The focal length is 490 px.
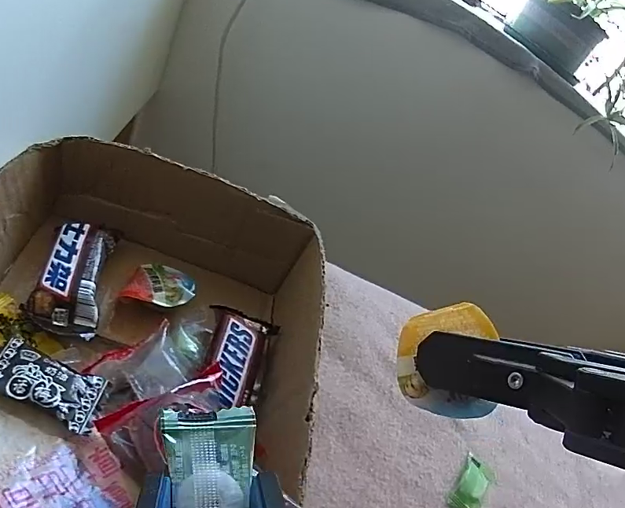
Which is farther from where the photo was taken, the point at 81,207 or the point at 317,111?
the point at 317,111

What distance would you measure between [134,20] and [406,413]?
46.0 centimetres

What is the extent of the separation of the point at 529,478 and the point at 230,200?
28.9cm

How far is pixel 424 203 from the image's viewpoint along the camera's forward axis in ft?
2.58

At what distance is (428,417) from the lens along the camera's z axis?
0.989 feet

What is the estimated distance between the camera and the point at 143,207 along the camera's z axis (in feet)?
0.91

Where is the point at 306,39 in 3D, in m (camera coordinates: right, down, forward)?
(0.004, -0.304, 0.639)

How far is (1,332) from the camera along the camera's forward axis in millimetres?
198

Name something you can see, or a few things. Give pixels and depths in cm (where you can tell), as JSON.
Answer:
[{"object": "green sweet wrapper", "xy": [209, 494], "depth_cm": 10.7}, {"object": "red-trimmed clear packet", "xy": [158, 392]}, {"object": "cardboard box", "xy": [303, 344], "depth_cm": 22.8}, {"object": "black sachet", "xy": [44, 384], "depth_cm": 15.8}, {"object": "small green sweet", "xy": [470, 498], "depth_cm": 26.7}]

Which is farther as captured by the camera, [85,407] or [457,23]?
[457,23]

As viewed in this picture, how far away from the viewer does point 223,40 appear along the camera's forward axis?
25.35 inches

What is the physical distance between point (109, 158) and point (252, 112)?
479 mm

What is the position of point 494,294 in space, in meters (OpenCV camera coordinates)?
(0.354, 0.062, 0.893)

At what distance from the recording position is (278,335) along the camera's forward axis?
265 millimetres

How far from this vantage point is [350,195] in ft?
2.59

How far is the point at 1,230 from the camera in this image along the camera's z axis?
21.6 centimetres

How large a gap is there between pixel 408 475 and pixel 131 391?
171 mm

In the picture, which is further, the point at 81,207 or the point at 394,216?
the point at 394,216
